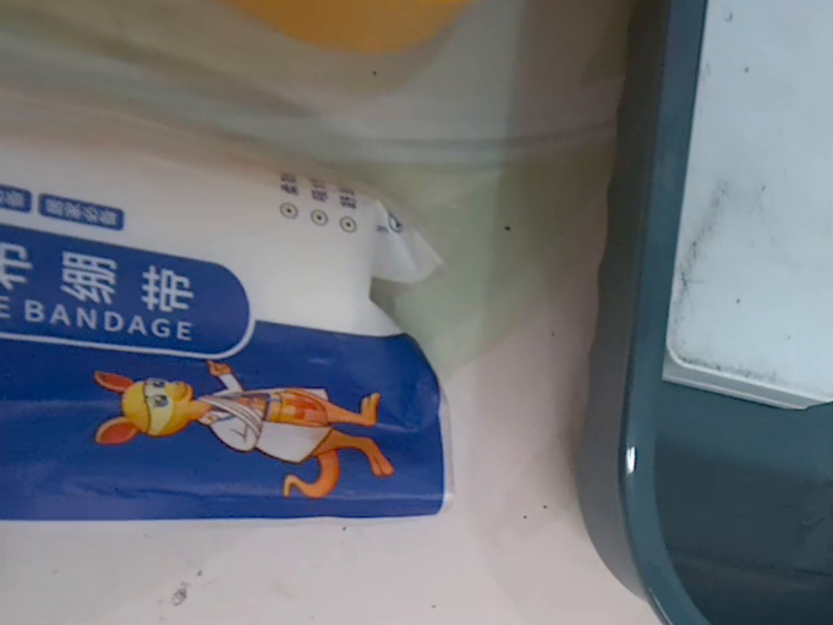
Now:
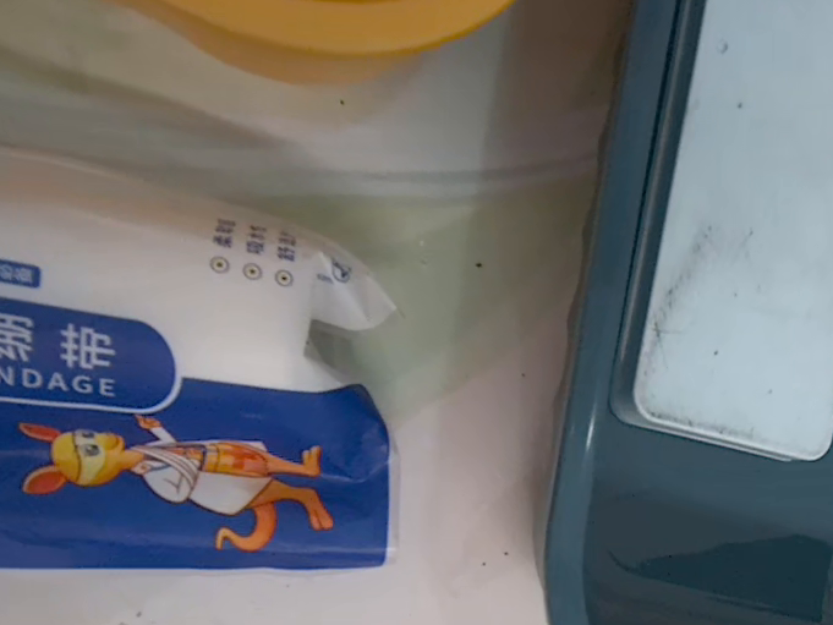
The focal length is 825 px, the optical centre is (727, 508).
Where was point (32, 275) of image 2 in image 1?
[116, 218]
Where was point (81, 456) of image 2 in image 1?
[150, 407]
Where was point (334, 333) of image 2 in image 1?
[386, 285]
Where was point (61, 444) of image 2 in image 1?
[132, 395]
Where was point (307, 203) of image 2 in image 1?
[349, 167]
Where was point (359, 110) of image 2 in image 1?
[391, 80]
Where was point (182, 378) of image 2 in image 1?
[256, 321]
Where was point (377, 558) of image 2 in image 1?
[434, 504]
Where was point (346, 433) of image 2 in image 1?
[403, 381]
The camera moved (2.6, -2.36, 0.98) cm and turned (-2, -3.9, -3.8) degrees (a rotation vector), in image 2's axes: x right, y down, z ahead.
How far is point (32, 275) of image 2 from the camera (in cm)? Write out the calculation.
Match in image 1: (116, 218)
Lens distortion: small, but non-square pixels can throw off triangulation
Estimated depth ≈ 14.8 cm
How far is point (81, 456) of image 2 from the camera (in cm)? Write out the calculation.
Match in image 1: (150, 407)
Lens distortion: small
Without the rotation = (150, 407) rotated by (2, 3.9, 3.8) degrees = (235, 348)
Shift in x = 235 - 81 = 154 px
Pixels from centre = 235 - 727 = -492 px
Depth = (focal length * move right - pixels from centre * move ahead) / shift = (825 * 2.6 - (-492) * 0.98) / 154 = (2145 - (-482.16)) / 154 = 2627.16 / 154 = 17.1 cm
